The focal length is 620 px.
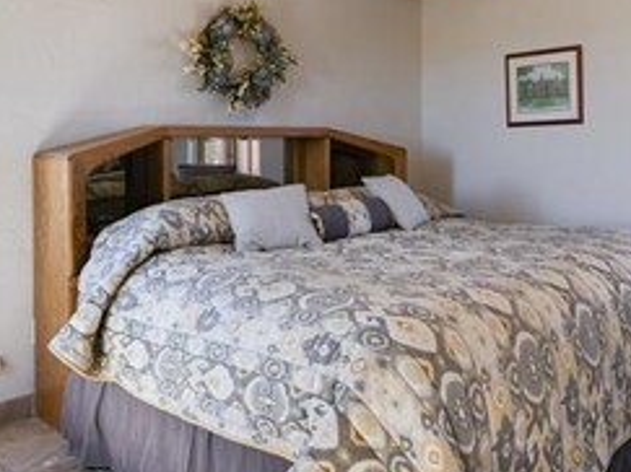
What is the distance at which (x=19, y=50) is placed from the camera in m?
3.06

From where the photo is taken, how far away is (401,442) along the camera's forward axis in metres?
1.45

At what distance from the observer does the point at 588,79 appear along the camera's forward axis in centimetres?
329

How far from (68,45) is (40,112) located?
33 cm

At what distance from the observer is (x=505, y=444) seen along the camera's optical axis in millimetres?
1600

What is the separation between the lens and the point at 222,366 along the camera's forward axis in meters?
1.97

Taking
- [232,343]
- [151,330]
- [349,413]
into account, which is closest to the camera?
[349,413]

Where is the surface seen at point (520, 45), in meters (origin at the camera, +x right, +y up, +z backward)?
(1.31, 1.22, -3.68)

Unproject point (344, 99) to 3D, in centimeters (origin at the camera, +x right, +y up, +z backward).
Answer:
(22, 91, -411)

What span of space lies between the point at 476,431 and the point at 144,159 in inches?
89.2

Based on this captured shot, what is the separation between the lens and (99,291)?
2.59 m

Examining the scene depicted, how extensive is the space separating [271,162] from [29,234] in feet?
3.80

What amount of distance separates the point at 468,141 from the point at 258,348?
9.11ft

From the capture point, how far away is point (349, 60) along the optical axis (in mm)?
4087

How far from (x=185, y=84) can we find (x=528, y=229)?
194 centimetres

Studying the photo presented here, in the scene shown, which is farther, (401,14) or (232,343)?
(401,14)

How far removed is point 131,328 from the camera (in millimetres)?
2436

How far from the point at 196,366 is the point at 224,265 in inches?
16.5

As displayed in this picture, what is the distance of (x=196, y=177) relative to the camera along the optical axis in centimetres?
339

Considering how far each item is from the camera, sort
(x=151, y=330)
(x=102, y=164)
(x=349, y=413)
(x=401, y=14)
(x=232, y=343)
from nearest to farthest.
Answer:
(x=349, y=413)
(x=232, y=343)
(x=151, y=330)
(x=102, y=164)
(x=401, y=14)

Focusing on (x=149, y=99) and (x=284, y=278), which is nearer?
(x=284, y=278)

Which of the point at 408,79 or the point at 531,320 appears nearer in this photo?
the point at 531,320

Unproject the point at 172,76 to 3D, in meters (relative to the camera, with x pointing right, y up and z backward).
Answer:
(-0.68, 0.84, -3.44)
